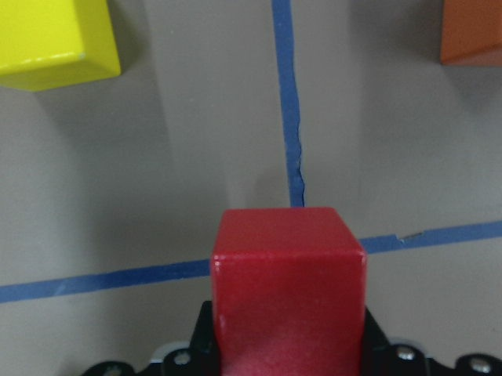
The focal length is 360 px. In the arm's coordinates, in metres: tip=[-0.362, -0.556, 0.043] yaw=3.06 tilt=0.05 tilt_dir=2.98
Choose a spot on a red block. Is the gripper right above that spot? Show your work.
Red block: at (288, 266)
Spot straight below the gripper: (281, 319)
Offset right in the picture: about -0.002 m
Offset up in the picture: about 0.037 m
Picture right, in the arm's axes = (cos(yaw), sin(yaw)) = (cos(3.06), sin(3.06)) = (-0.997, 0.082)
Picture up, in the arm's axes = (-sin(yaw), cos(yaw)) = (-0.082, -0.997)
Move = offset right * picture right + offset up * picture up = -0.002 * (-0.997, 0.082) + 0.037 * (-0.082, -0.997) = (-0.001, -0.037) m
Goal = tip + move = (-0.362, -0.556) + (-0.001, -0.037) = (-0.363, -0.593) m
Length of the move = sqrt((-0.001)^2 + (-0.037)^2) = 0.037 m
Lined up (within 0.02 m)? 0.037 >= 0.02, so no
